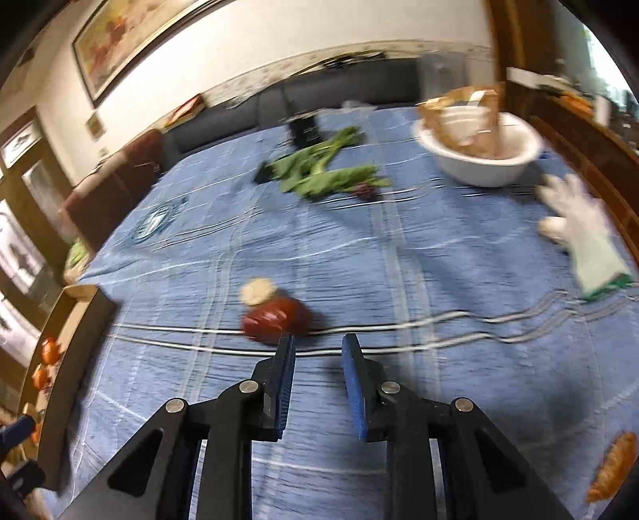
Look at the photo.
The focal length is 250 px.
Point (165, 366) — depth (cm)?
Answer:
Approximately 17.0 cm
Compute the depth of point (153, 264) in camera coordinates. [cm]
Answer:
Approximately 27.3 cm
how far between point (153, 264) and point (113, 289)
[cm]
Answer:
Approximately 9.4 cm
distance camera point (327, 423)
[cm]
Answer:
Approximately 12.0 cm
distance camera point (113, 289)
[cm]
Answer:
Approximately 27.3 cm
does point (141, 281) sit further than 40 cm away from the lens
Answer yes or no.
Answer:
No
